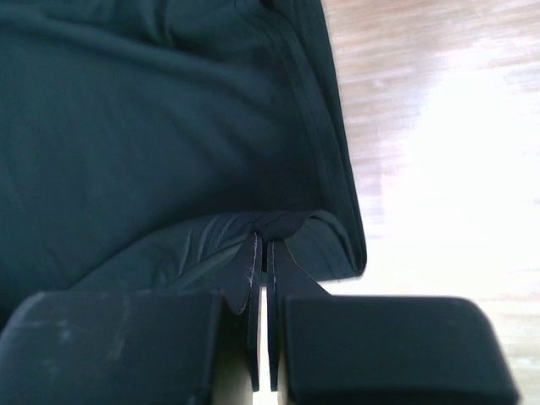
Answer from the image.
Input: Depth to the surface at (34, 154), please. Answer in centimetres. Answer in JSON.
Output: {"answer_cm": 25.0}
Input: Camera-to-surface at (183, 72) range? Answer in centimetres. Answer in JSON.
Output: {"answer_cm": 20.2}
Input: How far is the surface at (271, 213) from where the picture was taken? Answer in centimetres. Answer in JSON.
Output: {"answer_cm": 21.1}
Input: Depth-wise, which is further back, the surface at (364, 30) or the surface at (384, 185)? Answer in JSON.
Output: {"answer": "surface at (384, 185)"}
